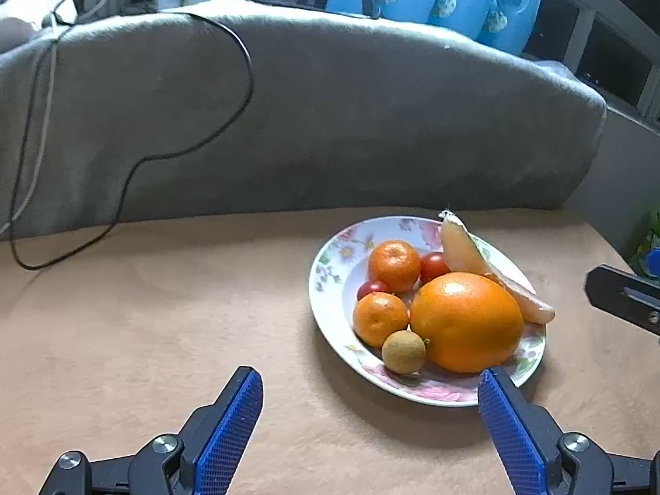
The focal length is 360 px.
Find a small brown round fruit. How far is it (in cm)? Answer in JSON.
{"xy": [405, 351], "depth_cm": 20.1}
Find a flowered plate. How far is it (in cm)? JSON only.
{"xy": [340, 266], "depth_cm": 27.2}
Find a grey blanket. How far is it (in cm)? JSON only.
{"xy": [359, 113], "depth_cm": 29.5}
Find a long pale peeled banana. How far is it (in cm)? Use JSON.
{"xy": [460, 250], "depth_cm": 23.5}
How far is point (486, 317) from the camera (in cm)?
20.4
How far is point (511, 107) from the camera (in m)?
0.329
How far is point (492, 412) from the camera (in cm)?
10.0
